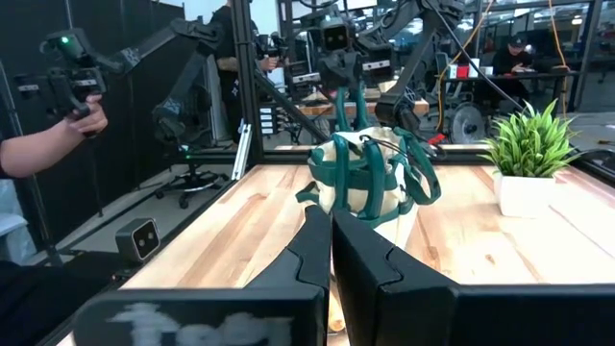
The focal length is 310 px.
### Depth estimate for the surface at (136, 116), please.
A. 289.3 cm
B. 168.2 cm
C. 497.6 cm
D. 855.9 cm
A

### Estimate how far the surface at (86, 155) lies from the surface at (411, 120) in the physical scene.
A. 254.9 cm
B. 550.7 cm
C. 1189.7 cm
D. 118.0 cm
A

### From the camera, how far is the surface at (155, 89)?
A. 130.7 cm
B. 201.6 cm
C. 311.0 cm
C

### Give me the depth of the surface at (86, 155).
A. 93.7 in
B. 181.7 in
A

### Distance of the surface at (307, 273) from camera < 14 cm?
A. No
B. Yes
B

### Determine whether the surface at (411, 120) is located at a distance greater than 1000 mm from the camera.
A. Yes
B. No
B

